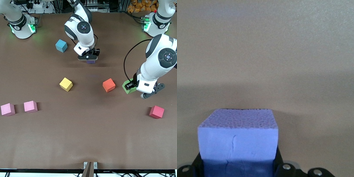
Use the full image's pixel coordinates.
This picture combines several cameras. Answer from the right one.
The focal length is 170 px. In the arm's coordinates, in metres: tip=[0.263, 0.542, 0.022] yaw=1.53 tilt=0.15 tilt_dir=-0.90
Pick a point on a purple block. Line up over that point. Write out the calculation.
Purple block: pixel (238, 141)
Spot straight below the gripper: (240, 150)
Gap right in the picture ~ 0.006 m
Gap up in the picture ~ 0.031 m
Picture right, in the arm's axes = (cos(yaw), sin(yaw)) = (cos(1.53), sin(1.53)) = (0.041, 0.999)
Picture up, in the arm's axes = (-sin(yaw), cos(yaw)) = (-0.999, 0.041)
Move = gap right * picture right + gap up * picture up = 0.006 * (0.041, 0.999) + 0.031 * (-0.999, 0.041) = (-0.031, 0.007) m
Goal = tip + move = (0.263, 0.542) + (-0.031, 0.007) = (0.232, 0.549) m
Distance to move = sqrt((-0.031)**2 + 0.007**2) = 0.032 m
Lined up before moving (within 0.02 m)? 0.032 >= 0.02, so no
